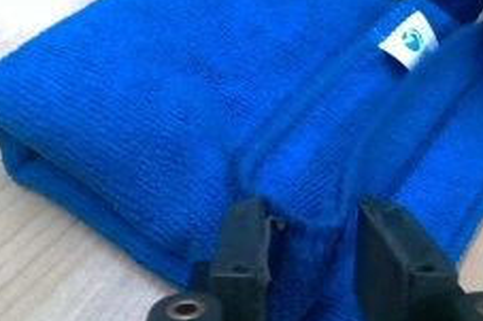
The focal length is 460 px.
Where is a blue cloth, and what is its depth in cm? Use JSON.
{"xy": [211, 92], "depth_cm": 13.5}
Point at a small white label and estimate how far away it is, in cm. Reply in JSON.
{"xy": [411, 41], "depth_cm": 14.8}
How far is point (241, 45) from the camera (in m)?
0.148
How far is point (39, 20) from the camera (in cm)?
18.3
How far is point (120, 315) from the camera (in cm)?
12.5
